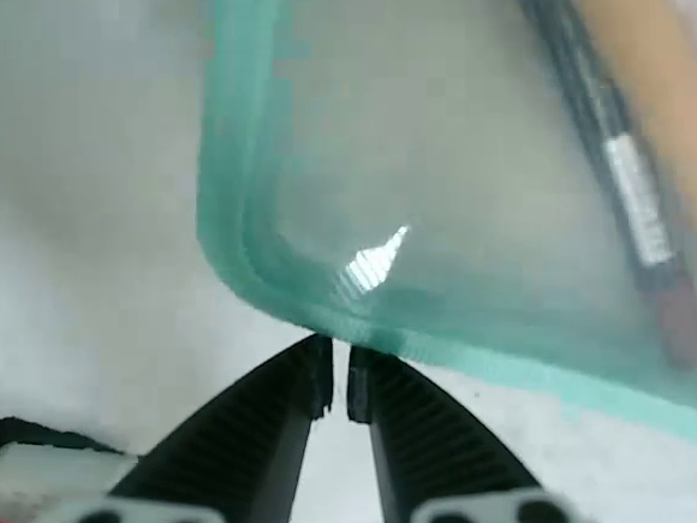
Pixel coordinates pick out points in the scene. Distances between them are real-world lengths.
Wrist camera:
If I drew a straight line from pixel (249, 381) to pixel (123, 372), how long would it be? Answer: 97 mm
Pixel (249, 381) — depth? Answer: 112 mm
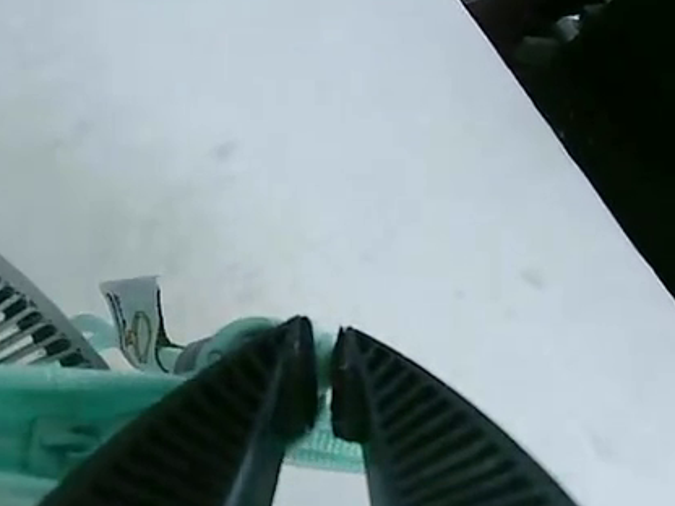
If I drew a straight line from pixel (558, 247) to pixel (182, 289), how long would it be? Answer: 226 mm
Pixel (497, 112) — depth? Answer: 448 mm
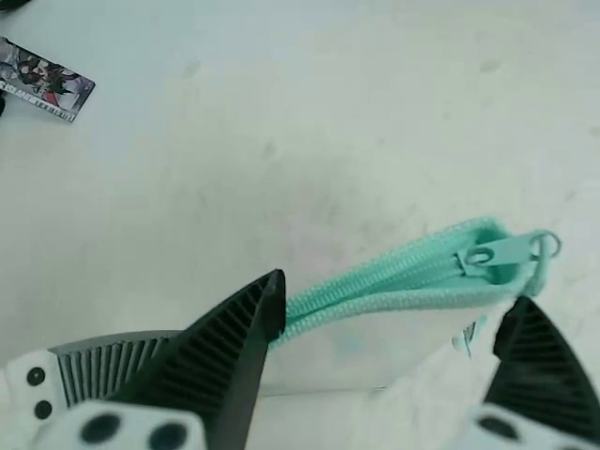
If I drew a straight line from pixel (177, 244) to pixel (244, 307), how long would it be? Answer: 237 mm
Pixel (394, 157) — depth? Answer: 330 mm
